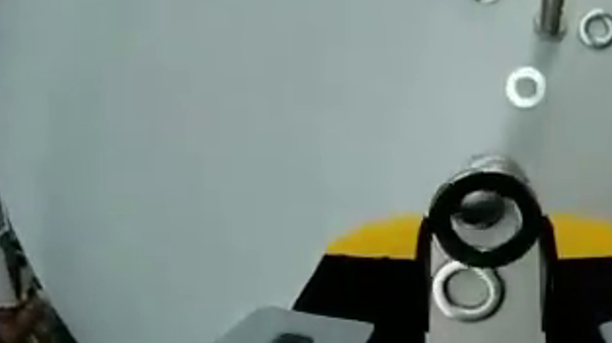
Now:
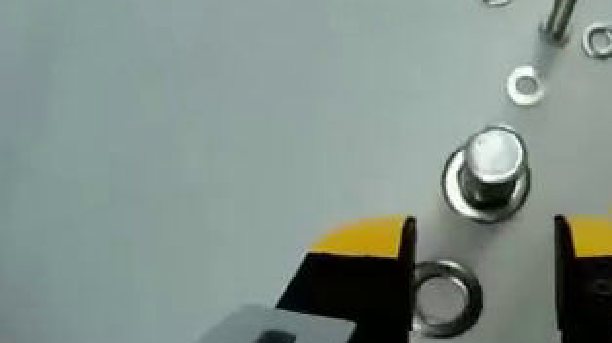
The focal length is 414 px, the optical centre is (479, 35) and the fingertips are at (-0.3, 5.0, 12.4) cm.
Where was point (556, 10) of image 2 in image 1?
[546, 14]
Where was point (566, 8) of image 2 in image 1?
[555, 13]
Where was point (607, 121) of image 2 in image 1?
[608, 114]
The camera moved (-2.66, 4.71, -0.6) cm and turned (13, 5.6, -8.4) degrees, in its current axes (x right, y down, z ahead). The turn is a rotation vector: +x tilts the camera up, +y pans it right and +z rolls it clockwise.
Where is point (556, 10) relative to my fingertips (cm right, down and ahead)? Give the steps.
Match in image 1: (546, 14)
Lens distortion: small
Corrected for the turn = (546, 14) rotated by (-13, -5.6, 8.4) degrees = (501, 115)
Parallax in y = 115 - 10 = 105 px
Pixels from centre = 115 - 35 = 80 px
Depth = (focal length · move down - pixels from centre · move ahead) / parallax = (414 · 4.71 - 80 · (-0.6)) / 105 = (1949.94 - (-48)) / 105 = 1997.94 / 105 = 19.0 cm
Right of the camera = (x - centre x) · depth / focal length = (556 - 479) · 19.0 / 414 = 3.5 cm
Down from the camera = (y - centre y) · depth / focal length = (10 - 35) · 19.0 / 414 = -1.1 cm
Offset = (right, down, depth) - fingertips = (3.5, -1.1, 19.0) - (-0.3, 5.0, 12.4) = (3.8, -6.1, 6.6) cm
If I closed now, would that point be between the fingertips? no
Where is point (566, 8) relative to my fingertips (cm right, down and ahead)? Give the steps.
Match in image 1: (555, 13)
Lens distortion: small
Corrected for the turn = (555, 13) rotated by (-13, -5.6, 8.4) degrees = (510, 116)
Parallax in y = 116 - 8 = 108 px
Pixels from centre = 116 - 35 = 81 px
Depth = (focal length · move down - pixels from centre · move ahead) / parallax = (414 · 4.71 - 81 · (-0.6)) / 108 = (1949.94 - (-48.6)) / 108 = 1998.54 / 108 = 18.5 cm
Right of the camera = (x - centre x) · depth / focal length = (566 - 479) · 18.5 / 414 = 3.9 cm
Down from the camera = (y - centre y) · depth / focal length = (8 - 35) · 18.5 / 414 = -1.2 cm
Offset = (right, down, depth) - fingertips = (3.9, -1.2, 18.5) - (-0.3, 5.0, 12.4) = (4.2, -6.2, 6.1) cm
If I closed now, would that point be between the fingertips? no
